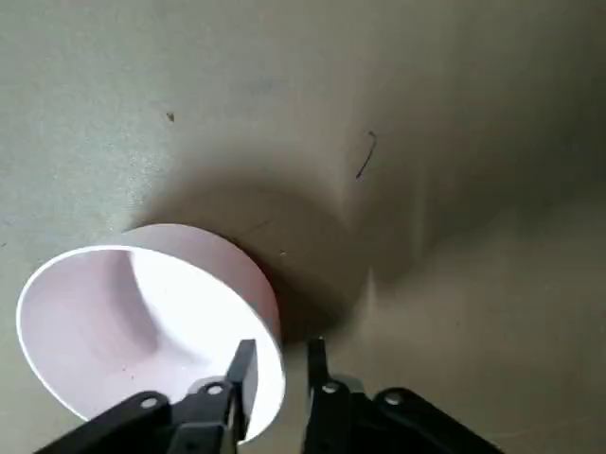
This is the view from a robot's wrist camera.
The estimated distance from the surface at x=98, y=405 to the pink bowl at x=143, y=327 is 4.3 centimeters.
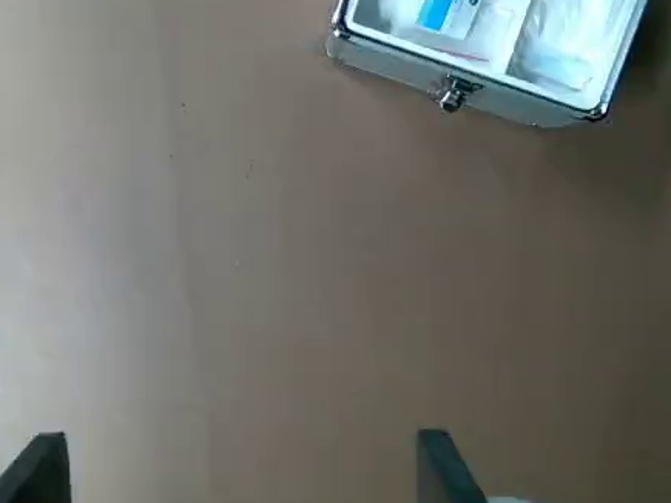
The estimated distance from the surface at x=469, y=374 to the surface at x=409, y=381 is 6.6 centimeters.
